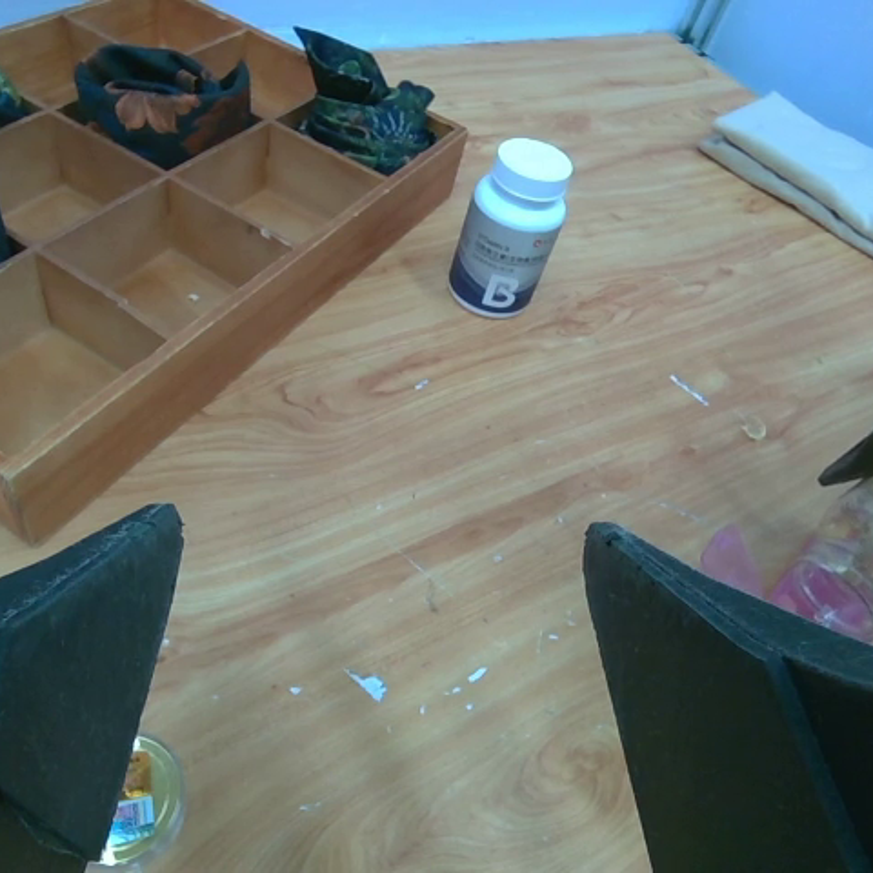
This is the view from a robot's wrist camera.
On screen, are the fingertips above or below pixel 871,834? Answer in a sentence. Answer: The fingertips appear above pixel 871,834 in the image.
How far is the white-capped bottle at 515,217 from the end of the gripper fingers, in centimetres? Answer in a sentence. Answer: From the fingertips, the distance to the white-capped bottle at 515,217 comes to 25.7 cm.
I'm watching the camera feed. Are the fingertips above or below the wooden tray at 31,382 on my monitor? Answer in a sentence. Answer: The fingertips appear below the wooden tray at 31,382 in the 2D image.
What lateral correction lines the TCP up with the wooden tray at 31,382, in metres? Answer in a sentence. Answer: I need to move sideways to line up with the wooden tray at 31,382, and the move is 0.163 m left.
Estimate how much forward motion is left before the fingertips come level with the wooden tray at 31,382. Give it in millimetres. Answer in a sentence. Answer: Counting only the direction the gripper points, the wooden tray at 31,382 is ahead of the jaw tips by 142 mm.
